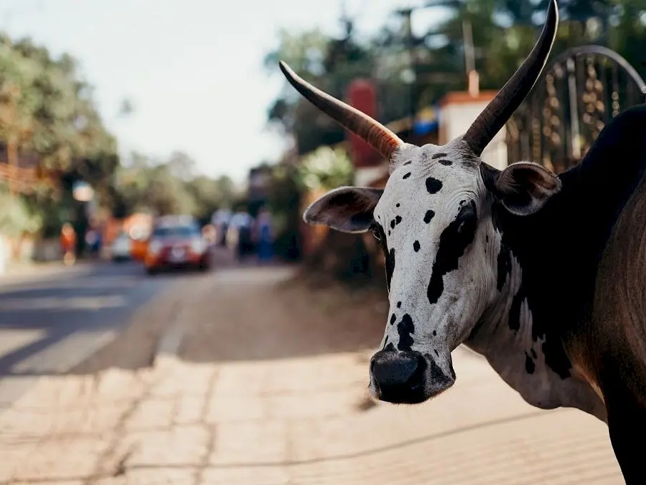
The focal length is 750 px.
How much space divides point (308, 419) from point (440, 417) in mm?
1076

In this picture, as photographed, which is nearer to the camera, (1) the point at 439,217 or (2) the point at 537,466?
(1) the point at 439,217

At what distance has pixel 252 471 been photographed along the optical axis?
15.7ft

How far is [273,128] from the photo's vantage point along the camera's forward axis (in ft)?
159

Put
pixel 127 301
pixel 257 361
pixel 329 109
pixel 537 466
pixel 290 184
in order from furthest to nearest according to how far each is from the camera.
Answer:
1. pixel 290 184
2. pixel 127 301
3. pixel 257 361
4. pixel 537 466
5. pixel 329 109

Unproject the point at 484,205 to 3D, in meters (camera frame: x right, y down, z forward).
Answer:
(0.66, -0.15, 3.13)

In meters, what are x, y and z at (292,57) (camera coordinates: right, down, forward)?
(-1.71, -10.27, 41.84)

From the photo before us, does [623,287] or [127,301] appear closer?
[623,287]

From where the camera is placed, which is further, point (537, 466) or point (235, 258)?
point (235, 258)

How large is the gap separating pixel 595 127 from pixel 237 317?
295 inches

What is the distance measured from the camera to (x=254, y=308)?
46.4 ft

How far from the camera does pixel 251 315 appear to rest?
42.7 ft

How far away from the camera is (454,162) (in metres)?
3.12

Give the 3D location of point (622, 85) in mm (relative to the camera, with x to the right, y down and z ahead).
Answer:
(3743, -1958, 9600)

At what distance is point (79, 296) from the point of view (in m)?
17.3

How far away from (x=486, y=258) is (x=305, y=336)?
7.65 meters

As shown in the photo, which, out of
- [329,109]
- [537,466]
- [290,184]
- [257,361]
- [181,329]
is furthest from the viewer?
[290,184]

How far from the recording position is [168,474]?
457cm

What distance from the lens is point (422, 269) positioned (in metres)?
2.84

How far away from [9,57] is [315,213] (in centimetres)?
613

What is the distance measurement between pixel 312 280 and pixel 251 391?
952 cm

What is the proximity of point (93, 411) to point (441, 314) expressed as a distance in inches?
174

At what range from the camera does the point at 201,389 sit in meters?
7.08
